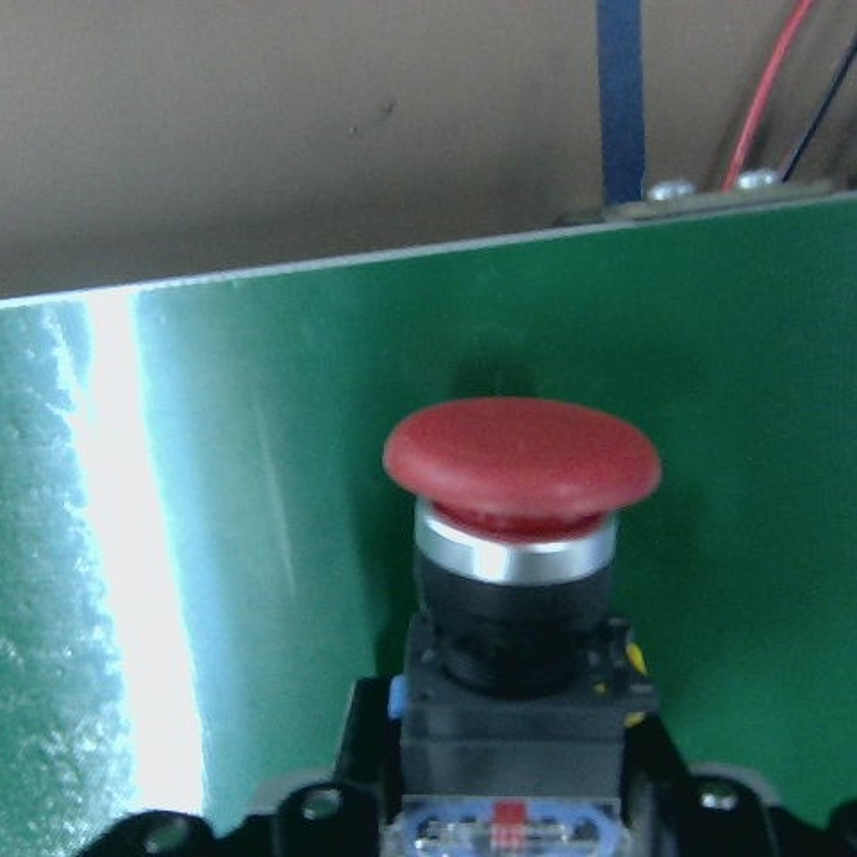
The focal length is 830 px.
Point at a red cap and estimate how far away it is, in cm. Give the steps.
Position in the image: (520, 468)
Edges: (386, 468), (659, 468)
Size in the image = 659 - 386 = 273 px
Physical size ≈ 4.1 cm
Distance from the camera = focal length * physical size / size in the image = 830 * 4.1 / 273 = 12.5 cm
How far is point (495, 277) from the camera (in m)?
0.139
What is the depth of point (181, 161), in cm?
20.4
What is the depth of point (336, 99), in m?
0.199
